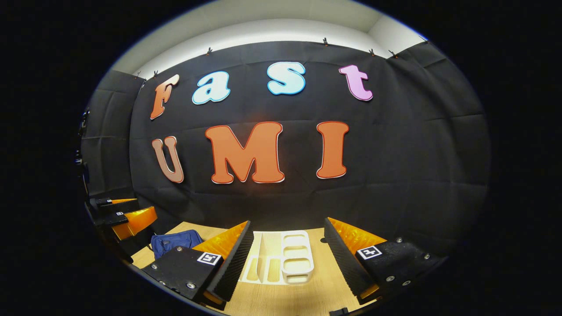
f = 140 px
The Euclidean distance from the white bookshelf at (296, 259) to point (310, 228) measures 39.8 cm.
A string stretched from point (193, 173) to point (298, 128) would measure 61.7 cm.
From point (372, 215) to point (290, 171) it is 69.0 cm.
